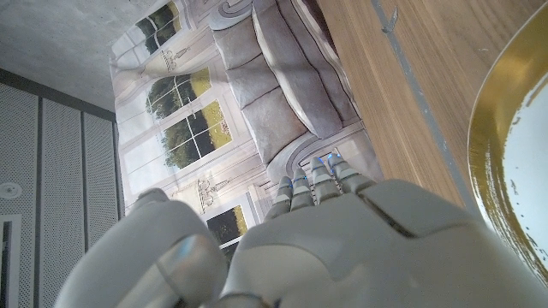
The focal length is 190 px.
Seen from the camera, of pixel column 292, row 29 and pixel column 105, row 91 the further one is pixel column 105, row 91.
Pixel column 70, row 112 is at a depth of 1.258 m.
Pixel column 315, row 54 is at a depth of 0.638 m.
